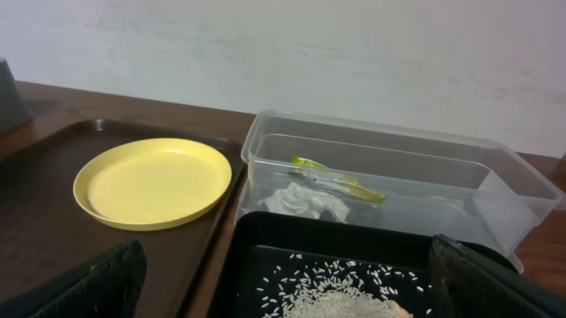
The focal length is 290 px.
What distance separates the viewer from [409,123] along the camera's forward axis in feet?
1.920

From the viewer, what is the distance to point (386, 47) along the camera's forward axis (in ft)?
1.702

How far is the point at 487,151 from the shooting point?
1.233 feet

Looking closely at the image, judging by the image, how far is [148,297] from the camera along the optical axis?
0.249m

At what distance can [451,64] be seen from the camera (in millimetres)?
520

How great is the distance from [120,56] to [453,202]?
63.4cm

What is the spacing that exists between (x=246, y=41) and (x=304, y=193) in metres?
0.352

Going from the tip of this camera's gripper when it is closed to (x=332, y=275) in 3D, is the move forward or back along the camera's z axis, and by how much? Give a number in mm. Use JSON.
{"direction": "forward", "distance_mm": 193}

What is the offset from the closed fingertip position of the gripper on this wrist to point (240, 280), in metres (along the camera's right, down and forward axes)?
(-0.038, 0.083, 0.179)

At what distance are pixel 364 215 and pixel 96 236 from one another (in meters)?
0.291

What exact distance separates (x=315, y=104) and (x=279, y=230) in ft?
1.145

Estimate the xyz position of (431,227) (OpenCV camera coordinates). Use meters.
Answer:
(0.175, 0.081, 0.331)

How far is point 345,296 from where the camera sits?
26.8 centimetres

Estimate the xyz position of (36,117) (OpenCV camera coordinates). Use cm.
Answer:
(-43.3, -7.1, 50.4)

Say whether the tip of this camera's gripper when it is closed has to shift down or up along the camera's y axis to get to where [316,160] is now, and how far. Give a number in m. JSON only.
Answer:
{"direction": "up", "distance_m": 0.031}

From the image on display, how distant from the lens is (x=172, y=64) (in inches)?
22.83

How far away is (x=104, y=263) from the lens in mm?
77

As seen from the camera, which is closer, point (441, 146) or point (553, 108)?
point (441, 146)

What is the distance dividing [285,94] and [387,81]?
0.200 m

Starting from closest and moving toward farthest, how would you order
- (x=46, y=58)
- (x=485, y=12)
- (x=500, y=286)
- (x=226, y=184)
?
(x=500, y=286) → (x=226, y=184) → (x=485, y=12) → (x=46, y=58)

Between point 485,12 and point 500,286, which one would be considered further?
point 485,12

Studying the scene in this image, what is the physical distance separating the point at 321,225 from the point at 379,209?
7.9 centimetres

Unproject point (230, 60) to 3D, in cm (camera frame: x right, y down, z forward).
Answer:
(-9.8, -19.1, 56.2)

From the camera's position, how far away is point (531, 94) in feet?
1.749

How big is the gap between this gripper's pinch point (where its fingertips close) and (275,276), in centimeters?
20.4

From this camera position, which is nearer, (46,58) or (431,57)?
(431,57)

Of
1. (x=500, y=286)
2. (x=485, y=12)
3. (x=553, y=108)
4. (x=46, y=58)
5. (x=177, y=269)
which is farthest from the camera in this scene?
(x=46, y=58)
